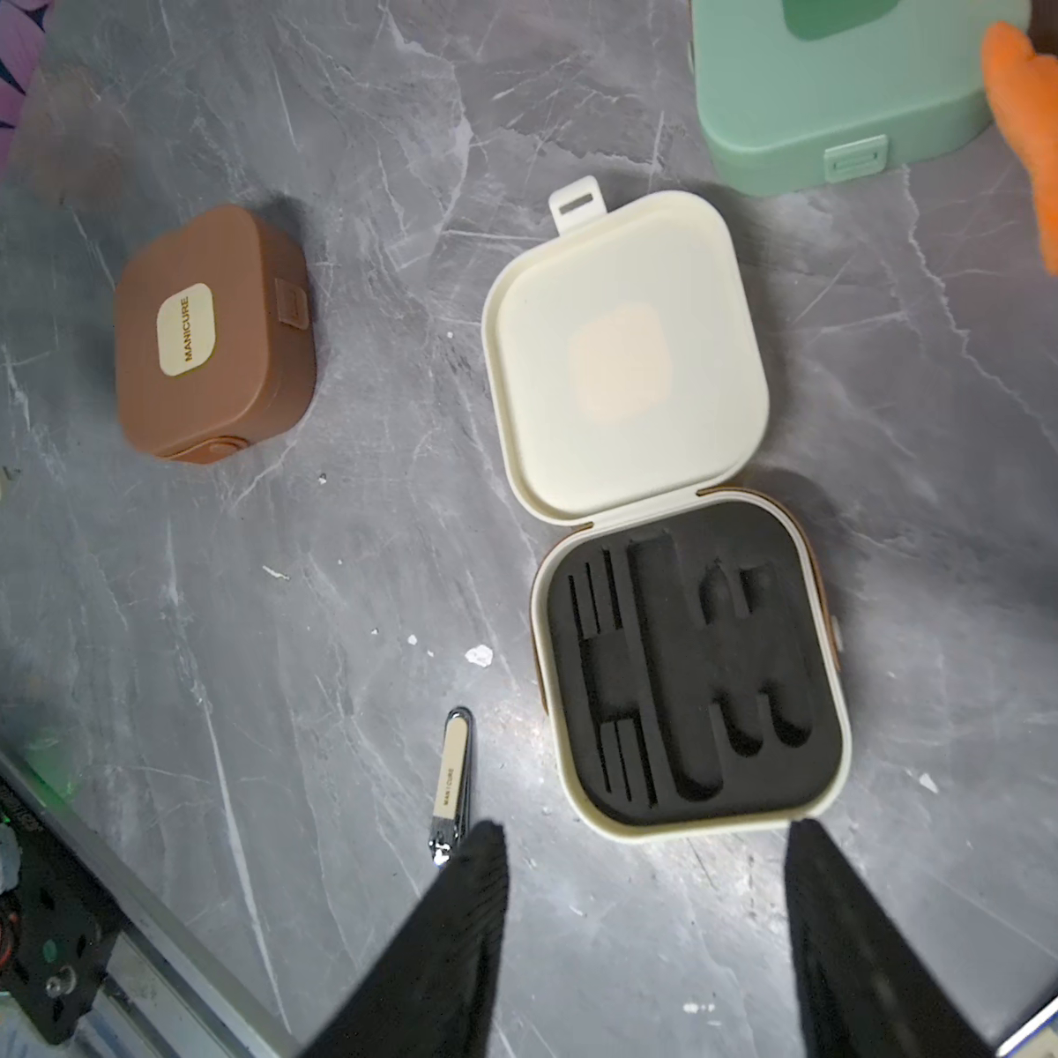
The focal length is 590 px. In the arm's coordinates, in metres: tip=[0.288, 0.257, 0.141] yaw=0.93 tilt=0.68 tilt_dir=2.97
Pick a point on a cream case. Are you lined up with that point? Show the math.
Cream case: pixel (691, 659)
Where the gripper would land if lowered straight down: (736, 721)
Gap right in the image ~ -0.016 m
Gap up in the image ~ 0.020 m
Image right, in the arm's axes = (cos(yaw), sin(yaw)) = (cos(0.93), sin(0.93)) = (0.598, 0.802)
Image up, in the arm's axes = (-sin(yaw), cos(yaw)) = (-0.802, 0.598)
Move = gap right * image right + gap up * image up = -0.016 * (0.598, 0.802) + 0.020 * (-0.802, 0.598) = (-0.026, -0.001) m
Goal = tip + move = (0.288, 0.257) + (-0.026, -0.001) = (0.262, 0.256) m
Length of the move = sqrt((-0.026)**2 + (-0.001)**2) = 0.026 m
Lined up (within 0.02 m)? 0.026 >= 0.02, so no
